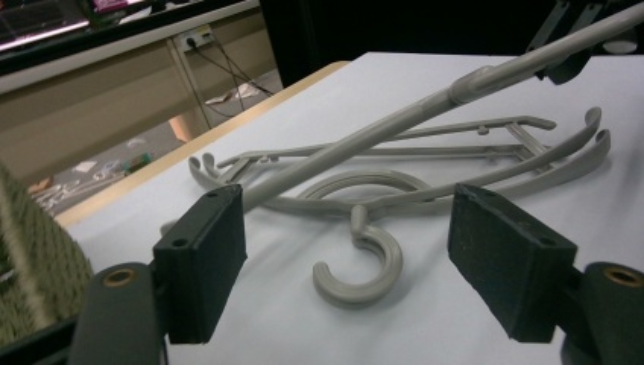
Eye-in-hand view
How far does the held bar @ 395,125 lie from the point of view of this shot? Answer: 196 millimeters
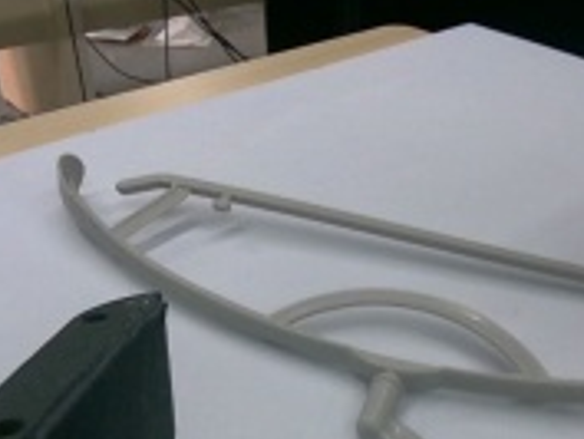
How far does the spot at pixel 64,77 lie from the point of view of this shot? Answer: 1717 millimeters
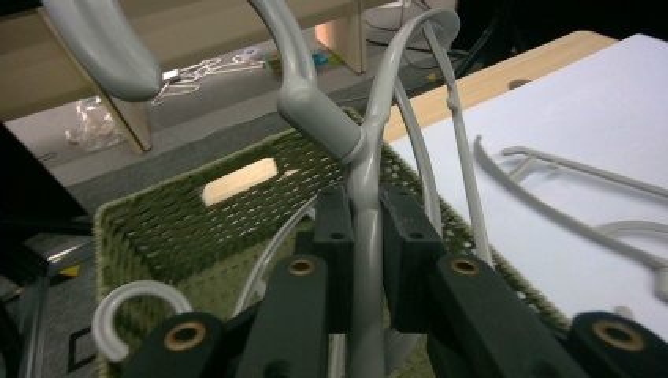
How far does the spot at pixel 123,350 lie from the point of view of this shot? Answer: 214 millimeters
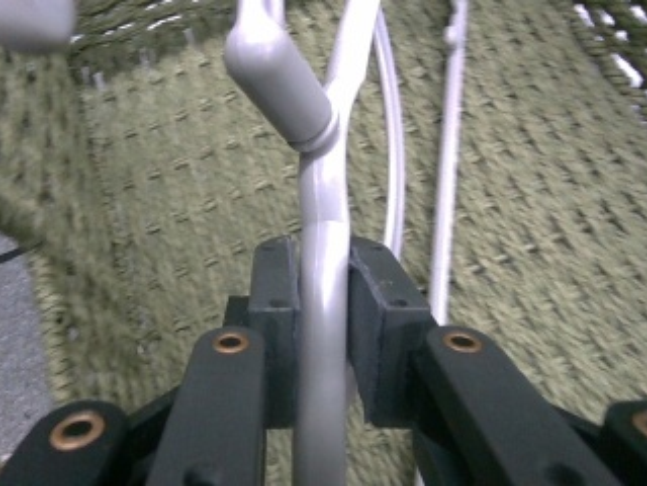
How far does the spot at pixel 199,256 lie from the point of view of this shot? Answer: 189 millimeters
